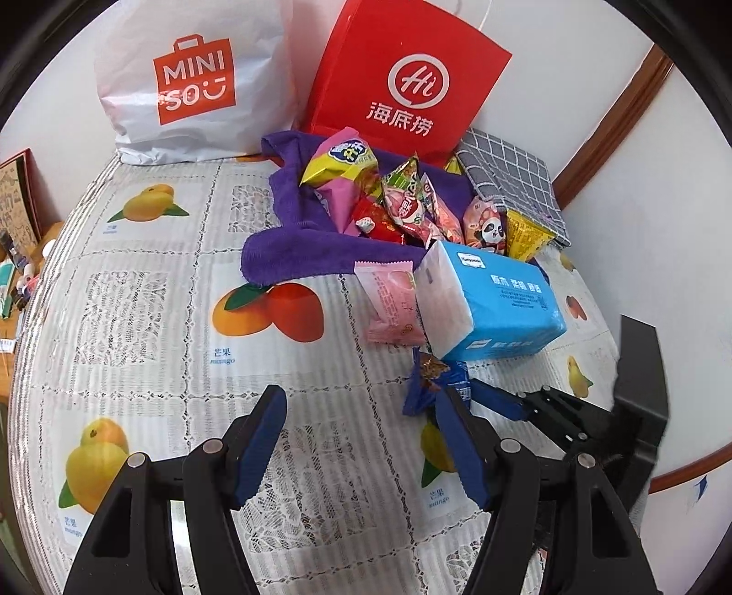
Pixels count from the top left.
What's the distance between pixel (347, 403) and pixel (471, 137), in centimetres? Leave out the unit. 52.9
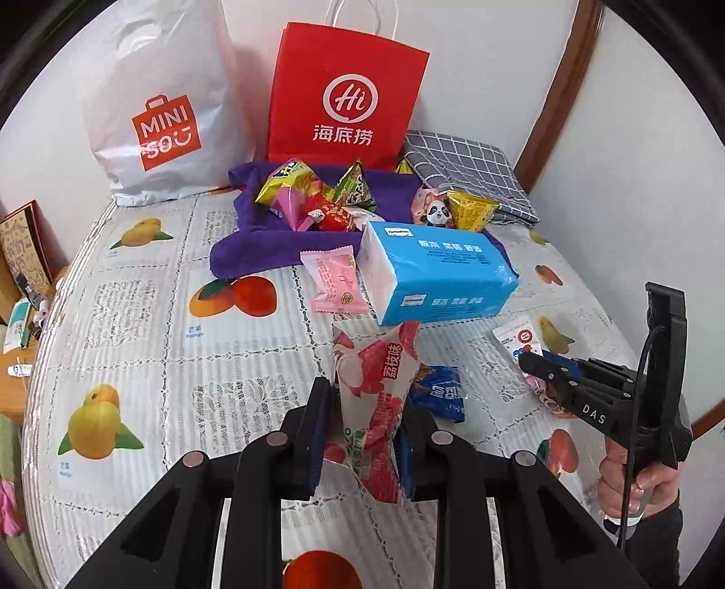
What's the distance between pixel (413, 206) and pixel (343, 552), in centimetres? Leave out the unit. 40.5
